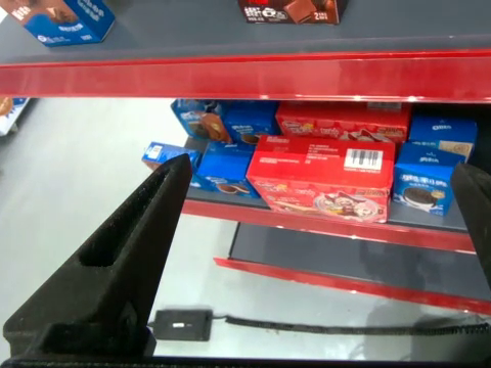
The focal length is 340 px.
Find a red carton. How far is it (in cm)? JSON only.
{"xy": [316, 177], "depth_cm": 54.1}
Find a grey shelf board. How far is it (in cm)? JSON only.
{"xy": [166, 29], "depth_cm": 33.7}
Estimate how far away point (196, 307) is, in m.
1.208
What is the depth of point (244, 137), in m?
0.748
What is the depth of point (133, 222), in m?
0.094
